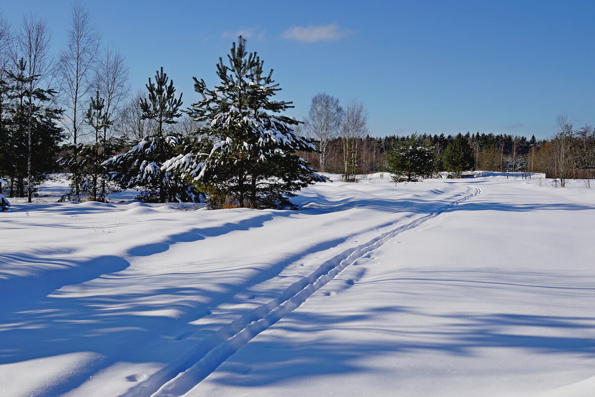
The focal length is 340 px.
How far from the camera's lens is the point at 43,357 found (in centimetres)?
259

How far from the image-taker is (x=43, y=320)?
3.25 m

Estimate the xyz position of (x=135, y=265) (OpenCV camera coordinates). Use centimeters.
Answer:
(-243, 101, 515)

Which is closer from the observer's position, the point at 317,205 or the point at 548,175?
the point at 317,205

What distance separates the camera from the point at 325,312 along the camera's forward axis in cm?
357

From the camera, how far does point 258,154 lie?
11125 mm

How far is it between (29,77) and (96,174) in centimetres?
513

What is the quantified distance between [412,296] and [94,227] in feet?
22.5

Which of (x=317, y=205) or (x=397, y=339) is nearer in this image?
(x=397, y=339)

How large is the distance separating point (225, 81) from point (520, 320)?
1066 centimetres

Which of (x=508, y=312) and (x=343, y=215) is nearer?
(x=508, y=312)

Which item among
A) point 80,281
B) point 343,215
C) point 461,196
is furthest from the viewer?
point 461,196

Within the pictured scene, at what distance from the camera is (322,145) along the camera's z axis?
39406mm

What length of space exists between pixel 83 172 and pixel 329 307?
16456 millimetres

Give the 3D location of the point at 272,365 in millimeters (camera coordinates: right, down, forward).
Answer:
(-187, 1272, 2611)

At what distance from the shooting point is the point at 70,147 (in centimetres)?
1673

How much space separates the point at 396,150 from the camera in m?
31.0

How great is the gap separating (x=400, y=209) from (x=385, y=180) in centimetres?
2602

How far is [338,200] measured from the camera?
54.5ft

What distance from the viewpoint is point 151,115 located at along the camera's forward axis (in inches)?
616

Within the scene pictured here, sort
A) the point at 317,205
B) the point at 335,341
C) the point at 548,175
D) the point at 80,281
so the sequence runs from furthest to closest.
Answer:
the point at 548,175 → the point at 317,205 → the point at 80,281 → the point at 335,341

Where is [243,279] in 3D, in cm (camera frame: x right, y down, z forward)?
(-69, 104, 443)

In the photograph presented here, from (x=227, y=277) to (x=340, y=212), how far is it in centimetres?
674
